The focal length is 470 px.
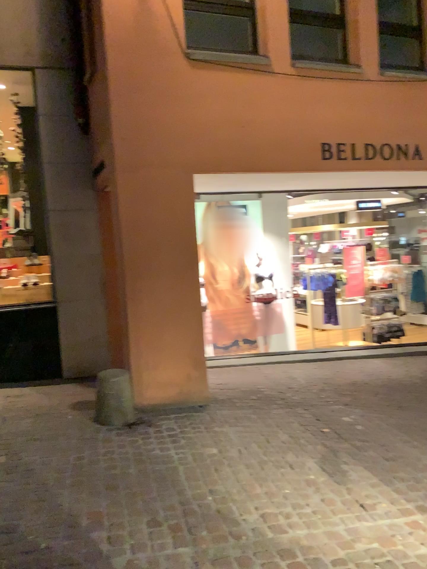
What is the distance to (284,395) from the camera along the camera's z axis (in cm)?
478

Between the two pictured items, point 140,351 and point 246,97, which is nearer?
point 140,351

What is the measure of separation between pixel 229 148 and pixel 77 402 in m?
2.80

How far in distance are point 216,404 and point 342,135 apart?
304cm

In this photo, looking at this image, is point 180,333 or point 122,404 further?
point 180,333

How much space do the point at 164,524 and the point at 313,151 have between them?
3.75m

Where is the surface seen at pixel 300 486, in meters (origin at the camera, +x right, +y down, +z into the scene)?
(0.55, 1.32, 2.97)

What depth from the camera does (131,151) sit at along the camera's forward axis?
4180mm

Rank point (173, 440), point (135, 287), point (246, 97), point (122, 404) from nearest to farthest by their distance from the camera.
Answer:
1. point (173, 440)
2. point (122, 404)
3. point (135, 287)
4. point (246, 97)

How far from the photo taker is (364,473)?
10.4ft

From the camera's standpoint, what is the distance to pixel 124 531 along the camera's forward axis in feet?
8.05

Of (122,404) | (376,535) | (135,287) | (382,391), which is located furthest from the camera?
(382,391)

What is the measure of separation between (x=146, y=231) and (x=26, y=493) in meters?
2.30

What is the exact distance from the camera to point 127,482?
2957 millimetres

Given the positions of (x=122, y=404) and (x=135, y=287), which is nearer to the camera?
(x=122, y=404)

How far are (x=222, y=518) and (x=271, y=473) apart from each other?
2.03 feet

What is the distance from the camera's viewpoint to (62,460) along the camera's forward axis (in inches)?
128

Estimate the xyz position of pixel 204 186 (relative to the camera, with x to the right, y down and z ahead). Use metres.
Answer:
(-0.08, -0.92, 4.72)

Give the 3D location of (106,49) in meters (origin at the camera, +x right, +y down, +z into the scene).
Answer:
(-0.91, -1.98, 4.07)

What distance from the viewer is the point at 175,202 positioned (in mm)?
4352

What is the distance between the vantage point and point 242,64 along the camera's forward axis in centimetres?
450

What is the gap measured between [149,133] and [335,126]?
1.98 meters

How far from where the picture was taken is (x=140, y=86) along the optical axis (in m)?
4.19
